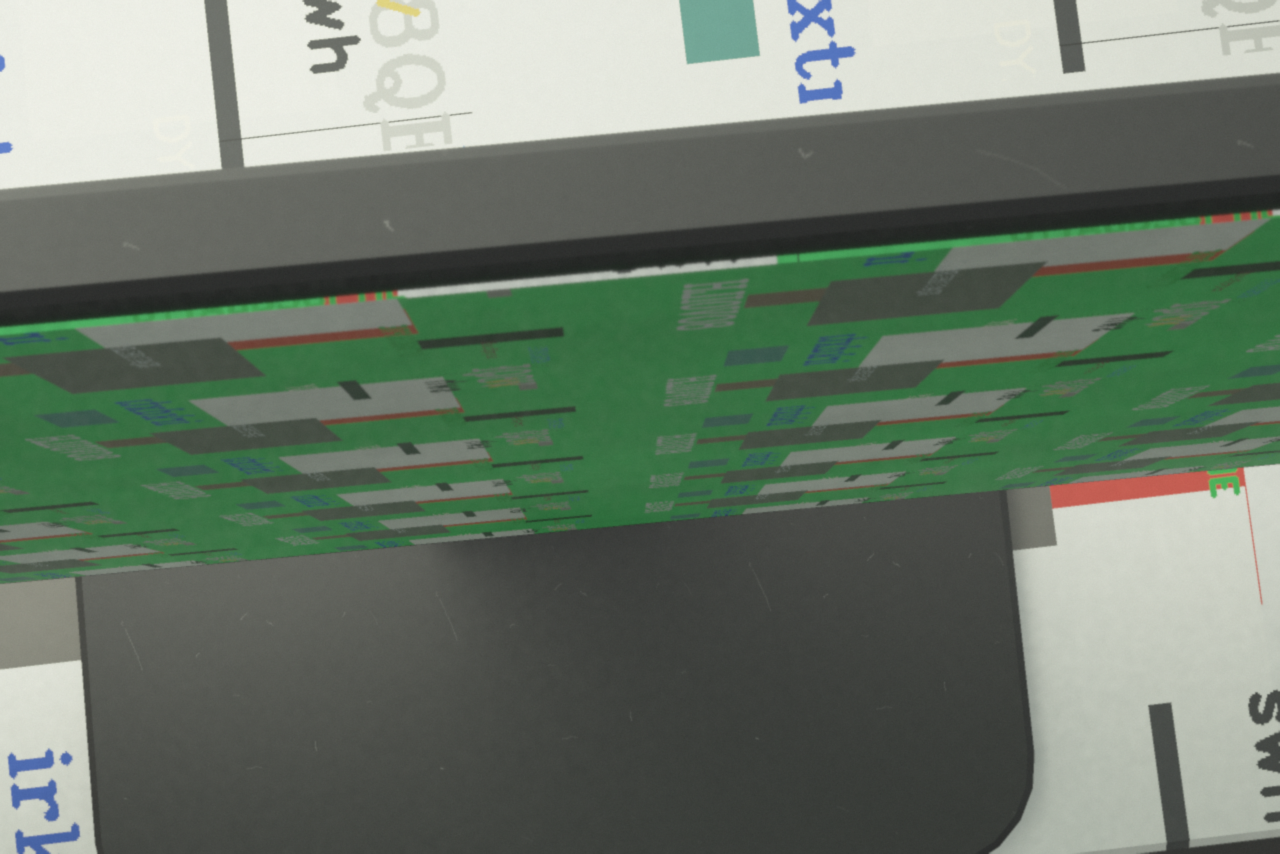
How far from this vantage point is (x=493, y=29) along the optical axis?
638 millimetres

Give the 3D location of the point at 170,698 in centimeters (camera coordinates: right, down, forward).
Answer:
(-10.9, 6.3, 61.3)

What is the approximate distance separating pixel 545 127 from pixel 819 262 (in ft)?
1.504

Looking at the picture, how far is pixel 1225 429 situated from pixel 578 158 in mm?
232

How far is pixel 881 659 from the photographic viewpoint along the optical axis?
0.615 metres

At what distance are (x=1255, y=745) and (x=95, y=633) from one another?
10.81 inches

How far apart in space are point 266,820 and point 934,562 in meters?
0.167

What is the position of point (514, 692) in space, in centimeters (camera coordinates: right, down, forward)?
(-2.9, 6.2, 61.4)

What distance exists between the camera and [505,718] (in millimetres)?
613

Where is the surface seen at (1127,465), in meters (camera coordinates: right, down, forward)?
(0.084, 0.007, 0.451)

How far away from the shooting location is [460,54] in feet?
2.092

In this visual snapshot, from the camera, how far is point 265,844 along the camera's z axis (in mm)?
610

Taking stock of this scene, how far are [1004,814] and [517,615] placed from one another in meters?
0.122

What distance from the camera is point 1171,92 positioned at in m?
0.174

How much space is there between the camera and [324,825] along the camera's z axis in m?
0.610

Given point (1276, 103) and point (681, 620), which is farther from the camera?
point (681, 620)

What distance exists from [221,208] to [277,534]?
0.826 ft

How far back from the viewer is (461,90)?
63.7 cm

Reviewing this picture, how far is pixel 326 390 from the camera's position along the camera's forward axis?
231mm

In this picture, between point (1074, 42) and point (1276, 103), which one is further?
point (1074, 42)
